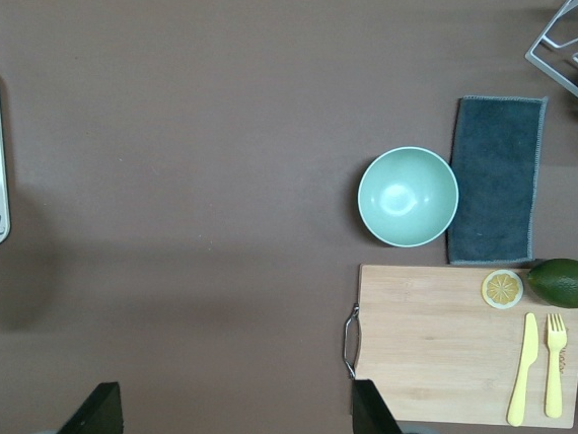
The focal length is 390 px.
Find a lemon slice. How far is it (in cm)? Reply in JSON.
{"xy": [501, 290], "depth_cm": 56.6}
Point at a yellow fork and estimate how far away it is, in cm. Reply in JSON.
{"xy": [558, 339], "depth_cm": 56.7}
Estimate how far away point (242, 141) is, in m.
0.576
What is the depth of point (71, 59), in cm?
57.4
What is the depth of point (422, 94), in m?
0.561
